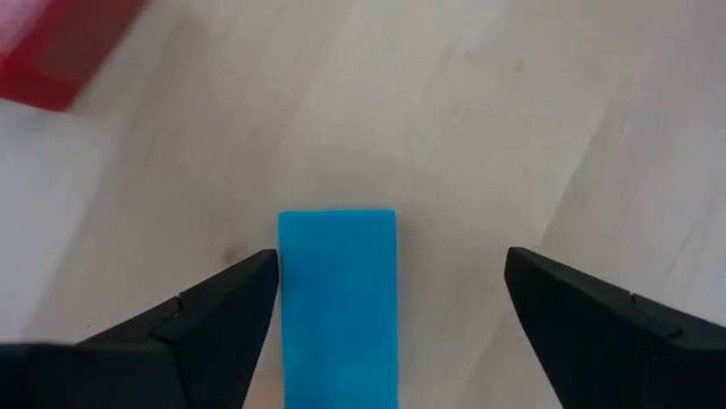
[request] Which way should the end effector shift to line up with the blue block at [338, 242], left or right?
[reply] Left.
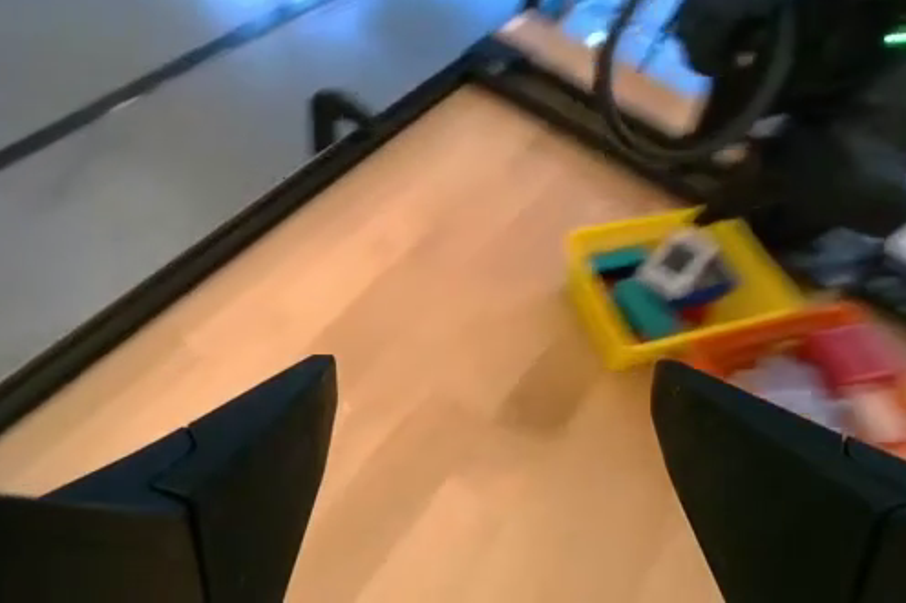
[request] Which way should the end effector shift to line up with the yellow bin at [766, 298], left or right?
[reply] Right.
